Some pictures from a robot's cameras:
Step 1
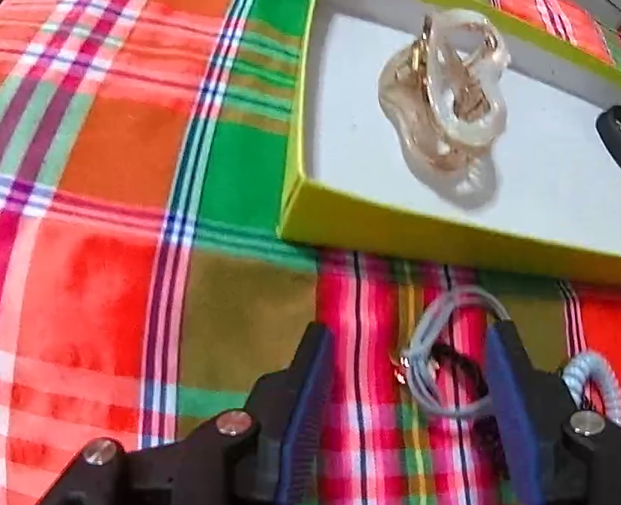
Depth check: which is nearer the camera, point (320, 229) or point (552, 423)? point (552, 423)
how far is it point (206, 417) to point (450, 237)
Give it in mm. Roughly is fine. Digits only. 97
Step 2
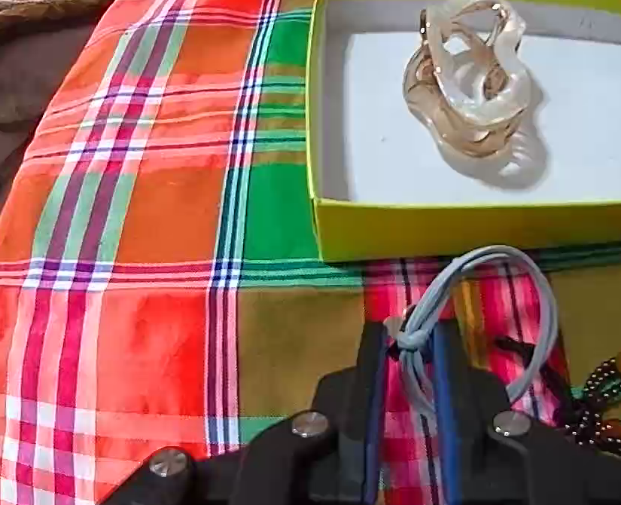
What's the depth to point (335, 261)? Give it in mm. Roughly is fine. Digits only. 162
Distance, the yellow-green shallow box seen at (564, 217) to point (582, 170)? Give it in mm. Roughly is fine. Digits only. 56
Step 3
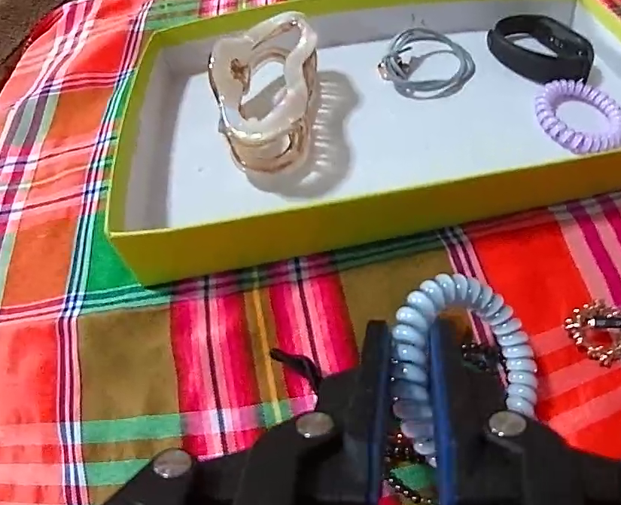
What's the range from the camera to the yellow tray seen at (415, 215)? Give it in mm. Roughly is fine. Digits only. 168
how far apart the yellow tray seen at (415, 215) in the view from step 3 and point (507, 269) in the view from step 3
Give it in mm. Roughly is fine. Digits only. 42
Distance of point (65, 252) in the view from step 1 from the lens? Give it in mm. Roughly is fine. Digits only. 135
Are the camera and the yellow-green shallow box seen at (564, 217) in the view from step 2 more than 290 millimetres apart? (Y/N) N
